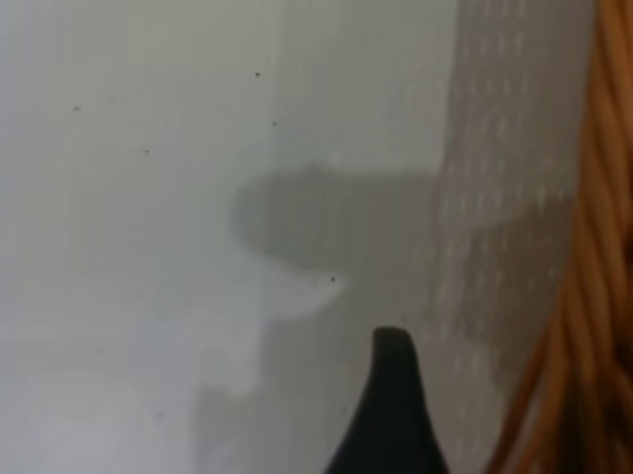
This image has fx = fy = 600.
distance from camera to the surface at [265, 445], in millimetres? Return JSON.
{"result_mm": 173}
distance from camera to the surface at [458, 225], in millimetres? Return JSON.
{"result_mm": 175}
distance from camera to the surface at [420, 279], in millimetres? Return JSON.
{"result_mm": 175}
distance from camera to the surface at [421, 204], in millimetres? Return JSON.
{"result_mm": 176}
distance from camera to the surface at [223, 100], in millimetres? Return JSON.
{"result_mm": 180}
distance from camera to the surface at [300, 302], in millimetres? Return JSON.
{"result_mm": 176}
